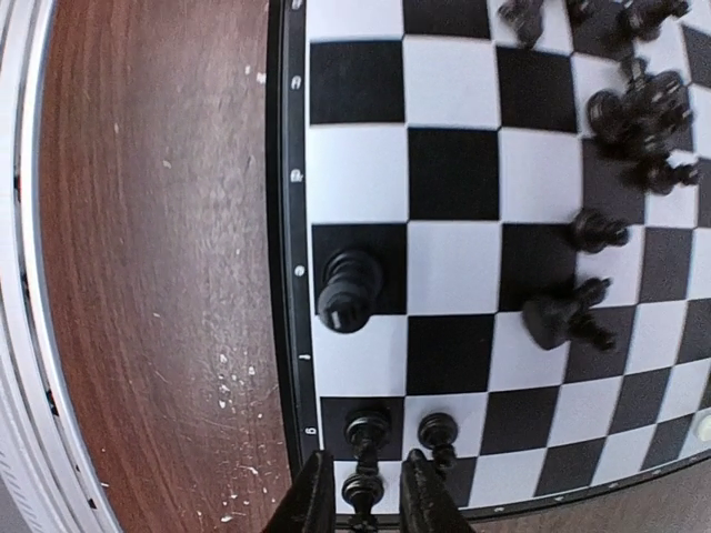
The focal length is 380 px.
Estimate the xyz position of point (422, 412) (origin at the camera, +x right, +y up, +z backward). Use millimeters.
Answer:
(23, -56, -133)

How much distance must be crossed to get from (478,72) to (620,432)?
165 millimetres

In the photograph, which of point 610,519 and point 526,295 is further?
point 610,519

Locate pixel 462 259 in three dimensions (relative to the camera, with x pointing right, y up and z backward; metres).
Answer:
(0.034, 0.001, -0.123)

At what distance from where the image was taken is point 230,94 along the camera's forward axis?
131mm

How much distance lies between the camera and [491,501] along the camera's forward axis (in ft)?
0.464

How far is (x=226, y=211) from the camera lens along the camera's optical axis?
139 millimetres

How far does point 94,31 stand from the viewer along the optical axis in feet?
0.413

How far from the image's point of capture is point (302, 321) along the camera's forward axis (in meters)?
0.128

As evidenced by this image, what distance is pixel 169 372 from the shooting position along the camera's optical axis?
0.152 m

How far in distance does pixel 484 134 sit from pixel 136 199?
0.139 m

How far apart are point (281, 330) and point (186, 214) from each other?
0.201 feet

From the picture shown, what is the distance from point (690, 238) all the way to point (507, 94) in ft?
0.335

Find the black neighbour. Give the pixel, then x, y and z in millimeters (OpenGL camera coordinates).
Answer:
(439, 431), at (29, -61, -127)

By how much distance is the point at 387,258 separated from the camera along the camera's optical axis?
0.404 feet

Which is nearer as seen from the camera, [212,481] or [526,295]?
[526,295]

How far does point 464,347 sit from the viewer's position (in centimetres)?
12.8

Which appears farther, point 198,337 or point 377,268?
point 198,337
